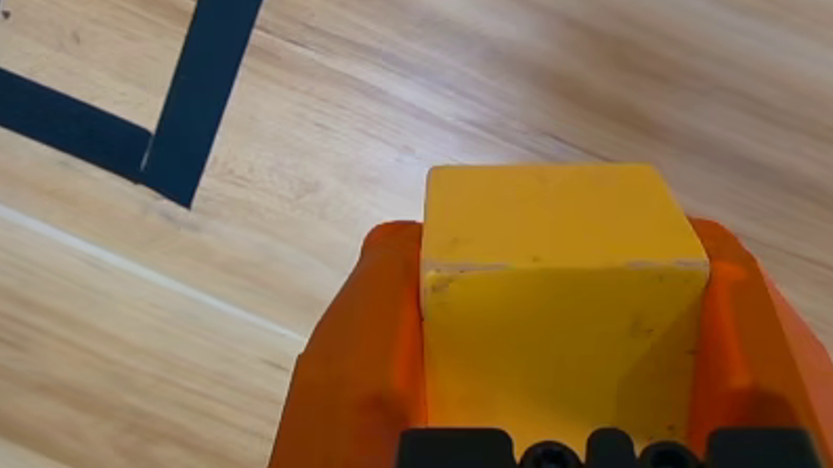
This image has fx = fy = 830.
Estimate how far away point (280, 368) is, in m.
0.296
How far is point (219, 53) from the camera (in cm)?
26.7
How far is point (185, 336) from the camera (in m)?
0.295
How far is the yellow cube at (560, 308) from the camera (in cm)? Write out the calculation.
True size ≈ 4.2 cm
Edges: (422, 310), (699, 306)
Size in pixels = √((699 - 422)² + (310 - 306)²) = 277 px
Distance = focal length × true size / size in pixels = 830 × 4.2 / 277 = 12.6 cm
